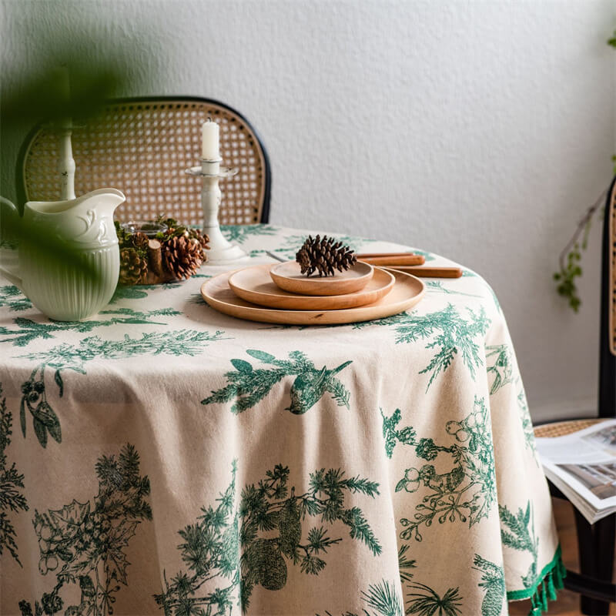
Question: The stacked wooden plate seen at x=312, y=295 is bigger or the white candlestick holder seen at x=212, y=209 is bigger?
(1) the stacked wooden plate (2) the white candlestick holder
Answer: (1) the stacked wooden plate

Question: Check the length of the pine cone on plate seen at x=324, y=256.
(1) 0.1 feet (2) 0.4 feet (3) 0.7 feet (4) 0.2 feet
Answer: (4) 0.2 feet

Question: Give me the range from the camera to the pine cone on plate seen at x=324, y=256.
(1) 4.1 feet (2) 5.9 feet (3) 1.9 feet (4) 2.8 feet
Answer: (1) 4.1 feet

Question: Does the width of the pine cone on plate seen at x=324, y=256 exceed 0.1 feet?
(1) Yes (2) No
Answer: (1) Yes

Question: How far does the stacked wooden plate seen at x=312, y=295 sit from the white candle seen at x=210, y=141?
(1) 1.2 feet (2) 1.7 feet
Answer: (1) 1.2 feet

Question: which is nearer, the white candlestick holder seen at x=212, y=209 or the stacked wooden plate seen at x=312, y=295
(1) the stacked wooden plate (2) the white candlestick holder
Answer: (1) the stacked wooden plate

